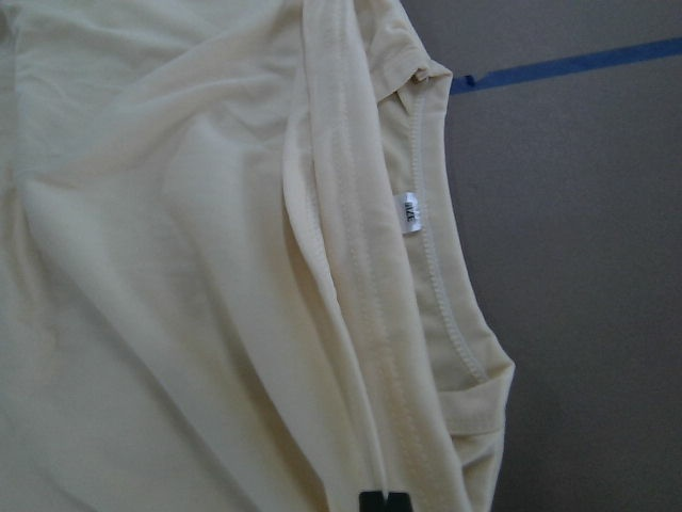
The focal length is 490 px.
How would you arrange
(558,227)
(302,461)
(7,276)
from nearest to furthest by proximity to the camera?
(302,461)
(558,227)
(7,276)

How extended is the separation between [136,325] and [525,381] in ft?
0.56

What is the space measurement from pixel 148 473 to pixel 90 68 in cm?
22.7

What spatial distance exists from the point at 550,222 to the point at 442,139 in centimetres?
6.4

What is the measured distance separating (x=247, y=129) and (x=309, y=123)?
0.119ft

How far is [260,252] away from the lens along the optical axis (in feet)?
0.71

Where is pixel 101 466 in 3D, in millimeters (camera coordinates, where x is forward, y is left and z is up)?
(210, 103, -90)

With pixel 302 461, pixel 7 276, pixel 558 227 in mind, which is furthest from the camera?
pixel 7 276

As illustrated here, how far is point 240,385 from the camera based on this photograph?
0.20 meters

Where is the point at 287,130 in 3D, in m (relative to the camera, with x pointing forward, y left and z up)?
(0.244, 0.027, 0.061)

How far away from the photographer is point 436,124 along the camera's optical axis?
9.56 inches

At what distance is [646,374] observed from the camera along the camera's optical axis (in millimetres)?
192

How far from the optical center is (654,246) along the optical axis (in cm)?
20.9

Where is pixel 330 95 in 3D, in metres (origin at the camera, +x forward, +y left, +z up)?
(0.234, 0.005, 0.076)

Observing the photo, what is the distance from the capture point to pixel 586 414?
0.628 ft

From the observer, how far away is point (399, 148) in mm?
242

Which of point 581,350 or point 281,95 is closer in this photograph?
point 581,350

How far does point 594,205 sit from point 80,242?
243 mm

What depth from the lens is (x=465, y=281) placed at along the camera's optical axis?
0.21 meters

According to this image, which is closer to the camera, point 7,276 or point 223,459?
point 223,459

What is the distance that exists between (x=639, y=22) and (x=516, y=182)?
111 millimetres

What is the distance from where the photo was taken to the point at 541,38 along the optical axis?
0.26m

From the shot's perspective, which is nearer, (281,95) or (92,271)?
(92,271)
